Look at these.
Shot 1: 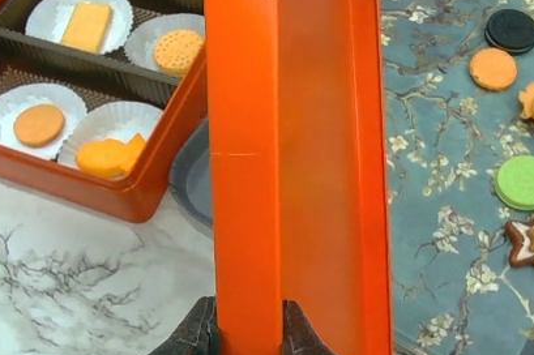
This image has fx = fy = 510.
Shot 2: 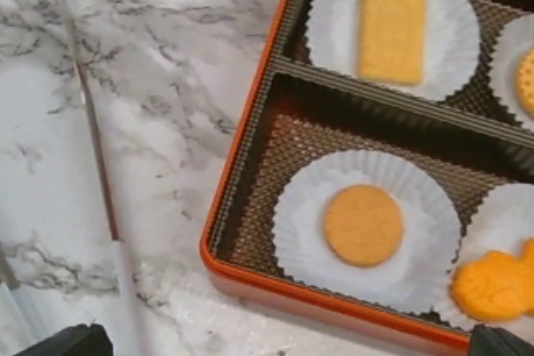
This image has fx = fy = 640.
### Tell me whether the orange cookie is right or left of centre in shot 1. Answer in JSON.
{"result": "right"}

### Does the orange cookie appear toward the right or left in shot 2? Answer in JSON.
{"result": "right"}

